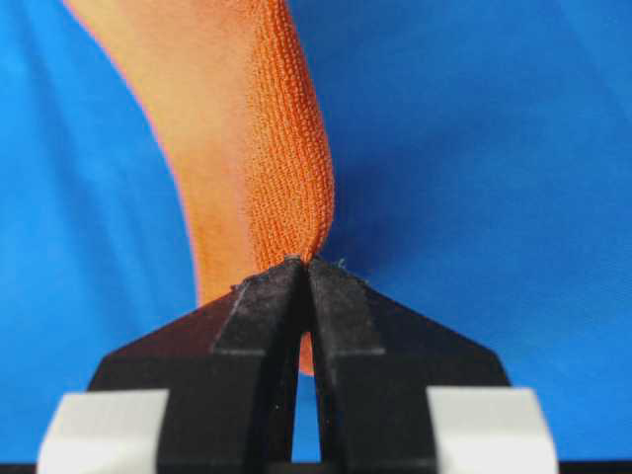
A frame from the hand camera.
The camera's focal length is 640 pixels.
**Give the depth of the spot at (448, 305) relative to the camera. Give it in inches.**
12.4

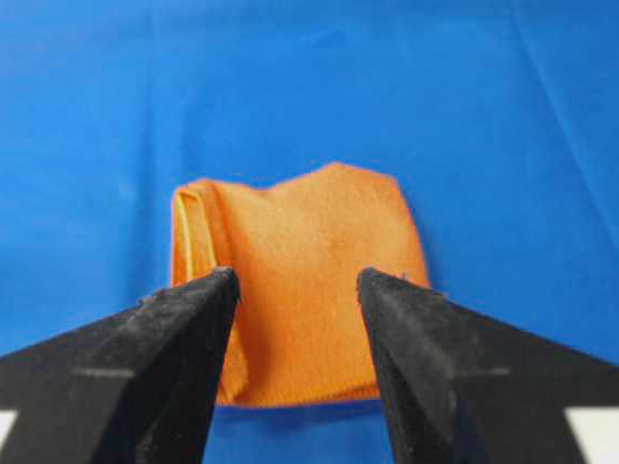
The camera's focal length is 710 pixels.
**Give the depth of the towel located at (305, 281) relative to the camera. Give it in inches.**
15.4

